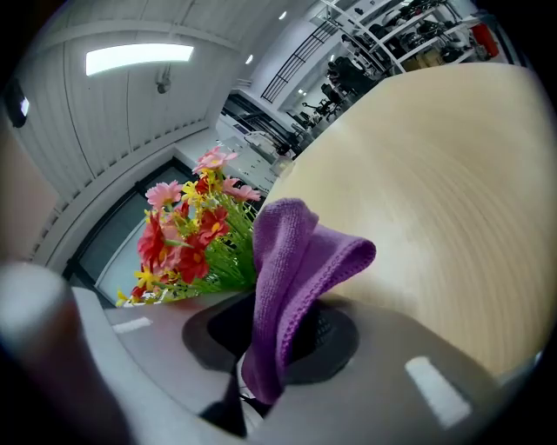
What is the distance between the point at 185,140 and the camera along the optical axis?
2181 mm

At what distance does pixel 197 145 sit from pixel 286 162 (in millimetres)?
2604

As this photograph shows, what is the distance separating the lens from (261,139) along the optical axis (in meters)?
3.111

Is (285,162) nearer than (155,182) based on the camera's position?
Yes

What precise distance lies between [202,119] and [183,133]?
766mm

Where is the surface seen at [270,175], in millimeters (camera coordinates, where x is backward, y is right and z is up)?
(-2559, -110, 909)

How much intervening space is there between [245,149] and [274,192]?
7.188 feet

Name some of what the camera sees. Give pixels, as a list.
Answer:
- cloth (291,270)

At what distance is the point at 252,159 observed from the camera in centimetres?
244.9

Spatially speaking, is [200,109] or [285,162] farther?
[200,109]

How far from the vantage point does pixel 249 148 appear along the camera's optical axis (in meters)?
2.547

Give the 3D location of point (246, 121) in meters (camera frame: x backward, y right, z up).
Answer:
(-4.168, -1.076, 3.697)

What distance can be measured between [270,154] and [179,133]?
7.013 ft

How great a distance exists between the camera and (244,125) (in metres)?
3.752

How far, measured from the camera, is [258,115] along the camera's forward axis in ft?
16.242

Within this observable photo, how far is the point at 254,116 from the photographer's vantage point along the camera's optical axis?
4718mm

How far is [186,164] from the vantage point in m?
2.246
